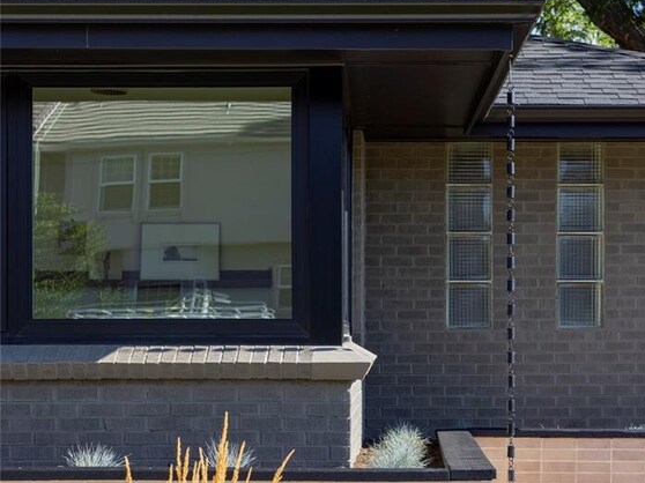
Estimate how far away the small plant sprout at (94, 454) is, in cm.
718.4
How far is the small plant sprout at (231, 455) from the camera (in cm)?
714.8
